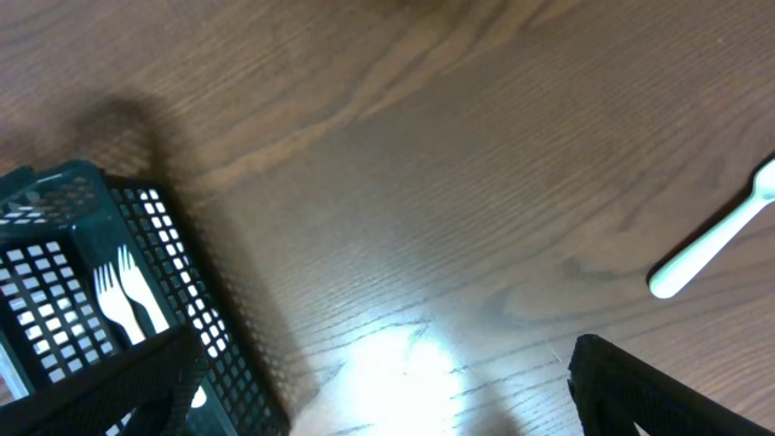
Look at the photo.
What's the left-right separation from the fingertips to the white spoon? Report lengths in centimeters. 24.4 right
Left or right: which way must the jaws travel to line up with the fork at (112, 298)? left
Tell me the along-axis distance from the gripper's tips to the white spoon. Report lengths in centimeters. 19.8
Along the gripper's axis, how far is the fork at (112, 298) ahead of the jaws? Report lengths in centimeters. 21.0
